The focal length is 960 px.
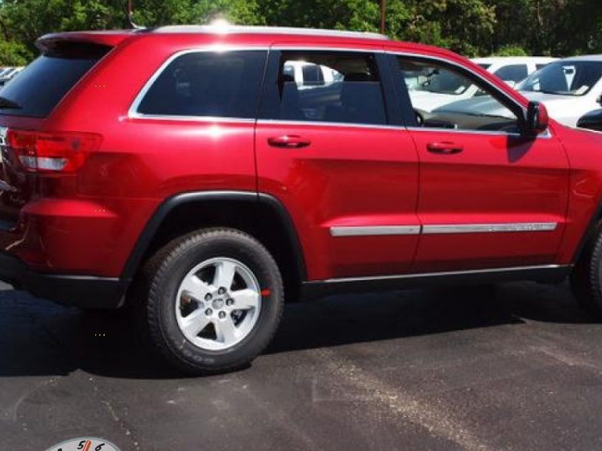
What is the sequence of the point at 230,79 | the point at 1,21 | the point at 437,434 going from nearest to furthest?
the point at 437,434 < the point at 230,79 < the point at 1,21

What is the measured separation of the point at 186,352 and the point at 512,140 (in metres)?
2.39

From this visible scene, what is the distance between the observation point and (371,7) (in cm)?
3949

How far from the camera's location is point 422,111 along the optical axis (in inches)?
238

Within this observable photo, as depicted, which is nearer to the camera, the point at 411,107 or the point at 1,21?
the point at 411,107

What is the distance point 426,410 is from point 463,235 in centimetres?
141

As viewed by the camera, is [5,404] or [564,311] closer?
[5,404]

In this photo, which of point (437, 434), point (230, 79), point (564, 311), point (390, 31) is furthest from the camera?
point (390, 31)

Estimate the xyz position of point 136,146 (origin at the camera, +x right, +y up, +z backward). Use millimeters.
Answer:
(-818, 394, -4783)

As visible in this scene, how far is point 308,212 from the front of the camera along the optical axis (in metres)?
5.22

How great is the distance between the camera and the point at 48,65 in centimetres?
533

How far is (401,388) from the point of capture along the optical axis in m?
4.97

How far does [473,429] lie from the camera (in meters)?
4.40

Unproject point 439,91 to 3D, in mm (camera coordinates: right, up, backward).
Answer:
(1462, 1419, -10093)

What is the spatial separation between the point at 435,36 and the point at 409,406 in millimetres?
40190

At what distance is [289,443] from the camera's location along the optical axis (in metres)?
4.21

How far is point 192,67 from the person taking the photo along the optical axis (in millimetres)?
5105

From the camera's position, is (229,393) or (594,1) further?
(594,1)

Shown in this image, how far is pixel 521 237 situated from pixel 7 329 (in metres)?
3.23

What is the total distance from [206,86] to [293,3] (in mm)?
37100

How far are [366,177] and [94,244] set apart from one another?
1.54 m

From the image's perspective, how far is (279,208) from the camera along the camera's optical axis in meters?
5.12

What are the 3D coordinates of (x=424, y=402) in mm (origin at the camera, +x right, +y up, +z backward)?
(617, -881, -4753)
